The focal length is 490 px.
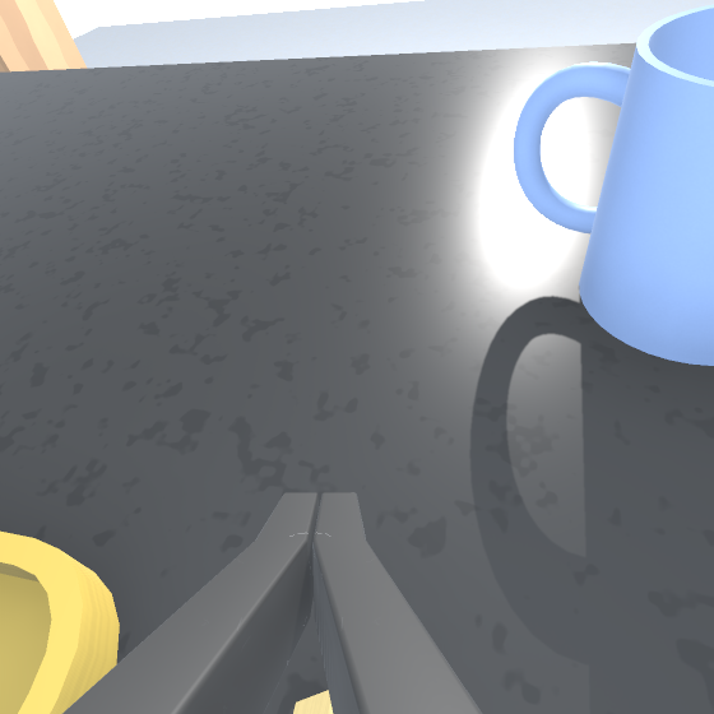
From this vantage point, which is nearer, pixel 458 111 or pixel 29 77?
pixel 458 111

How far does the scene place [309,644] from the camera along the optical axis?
0.124 metres

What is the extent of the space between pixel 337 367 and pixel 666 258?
0.367 feet

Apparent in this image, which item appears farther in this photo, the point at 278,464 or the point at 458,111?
the point at 458,111

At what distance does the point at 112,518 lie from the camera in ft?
0.513

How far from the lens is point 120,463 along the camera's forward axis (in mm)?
170

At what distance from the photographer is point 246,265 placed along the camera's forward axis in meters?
0.239

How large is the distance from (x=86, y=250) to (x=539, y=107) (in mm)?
237

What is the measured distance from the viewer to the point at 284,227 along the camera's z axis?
0.846 feet

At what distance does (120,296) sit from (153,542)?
134 millimetres

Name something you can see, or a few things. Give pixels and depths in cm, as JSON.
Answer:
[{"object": "mug", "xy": [643, 189], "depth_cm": 14.1}]

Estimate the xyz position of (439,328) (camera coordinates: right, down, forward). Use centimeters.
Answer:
(3.2, -1.1, 19.2)

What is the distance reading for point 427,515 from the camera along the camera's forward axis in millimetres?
142

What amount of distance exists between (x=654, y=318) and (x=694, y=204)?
0.133 feet

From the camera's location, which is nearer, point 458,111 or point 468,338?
point 468,338

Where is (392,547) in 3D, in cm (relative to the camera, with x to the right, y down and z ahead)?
(1.0, 5.3, 13.8)

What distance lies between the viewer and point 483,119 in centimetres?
31.0

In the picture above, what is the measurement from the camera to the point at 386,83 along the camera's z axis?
0.375m
